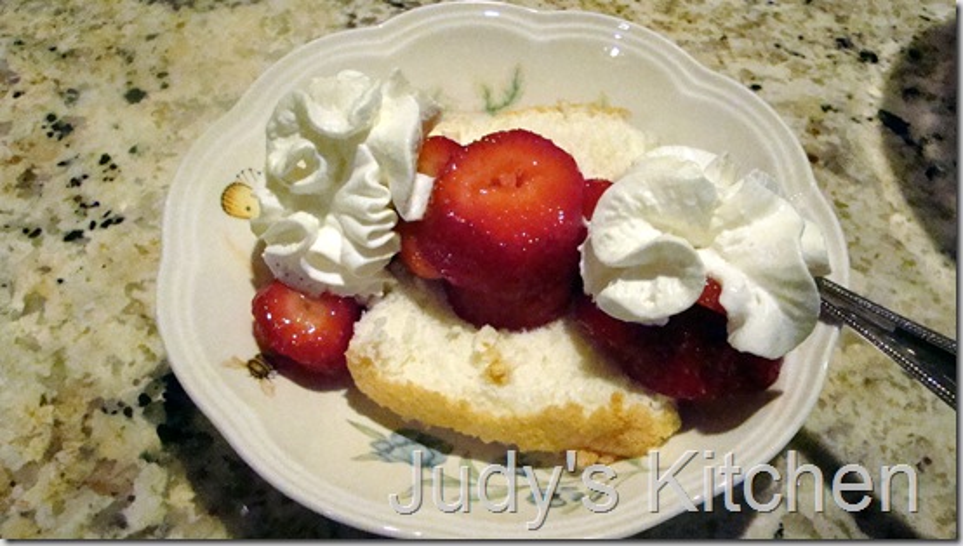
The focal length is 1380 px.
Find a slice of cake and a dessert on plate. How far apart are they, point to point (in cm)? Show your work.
Slice of cake: at (504, 362), depth ≈ 32.7 cm
Dessert on plate: at (522, 265), depth ≈ 31.8 cm
Gap in the image plane ≈ 2.3 cm
Depth gap = 32.7 - 31.8 = 0.9 cm
Straight-line distance = √(gap in the image plane² + depth gap²) = √(2.3² + 0.9²) = 2.5 cm
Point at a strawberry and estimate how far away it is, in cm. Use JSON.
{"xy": [678, 353], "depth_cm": 31.3}
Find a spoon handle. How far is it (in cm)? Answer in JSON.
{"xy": [896, 338], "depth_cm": 32.8}
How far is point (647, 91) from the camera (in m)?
0.385
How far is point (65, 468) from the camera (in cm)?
33.8
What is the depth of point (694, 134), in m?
0.377
